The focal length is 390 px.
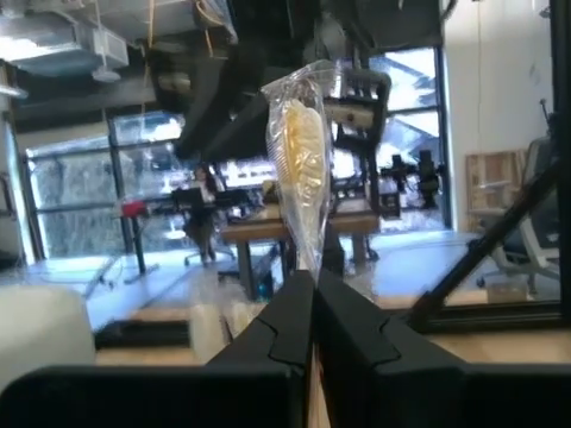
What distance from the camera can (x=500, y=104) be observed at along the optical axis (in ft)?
12.70

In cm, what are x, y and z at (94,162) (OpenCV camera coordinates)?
(-224.5, -60.7, 447.1)

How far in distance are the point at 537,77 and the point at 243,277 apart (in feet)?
11.87

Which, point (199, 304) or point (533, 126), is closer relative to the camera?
point (199, 304)

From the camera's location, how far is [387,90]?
24.4cm

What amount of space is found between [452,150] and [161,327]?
396.0cm

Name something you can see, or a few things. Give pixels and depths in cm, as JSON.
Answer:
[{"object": "wrapped toothbrush", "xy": [301, 161], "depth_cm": 11.6}]

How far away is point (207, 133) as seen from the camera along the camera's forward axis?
23.8 cm

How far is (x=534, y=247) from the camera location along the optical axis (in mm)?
2003

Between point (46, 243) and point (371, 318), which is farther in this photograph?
point (46, 243)

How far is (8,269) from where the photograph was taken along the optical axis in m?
4.30

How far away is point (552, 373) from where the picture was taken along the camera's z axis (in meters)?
0.04

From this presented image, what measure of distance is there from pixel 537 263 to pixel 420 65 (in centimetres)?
274.2

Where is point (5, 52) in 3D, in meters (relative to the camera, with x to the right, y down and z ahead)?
(-2.963, -1.705, 3.989)

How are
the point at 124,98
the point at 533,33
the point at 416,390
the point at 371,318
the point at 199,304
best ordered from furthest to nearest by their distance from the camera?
the point at 124,98
the point at 533,33
the point at 199,304
the point at 371,318
the point at 416,390

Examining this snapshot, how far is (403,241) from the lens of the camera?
13.259ft

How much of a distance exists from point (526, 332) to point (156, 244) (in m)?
4.06

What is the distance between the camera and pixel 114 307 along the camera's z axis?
339.7cm
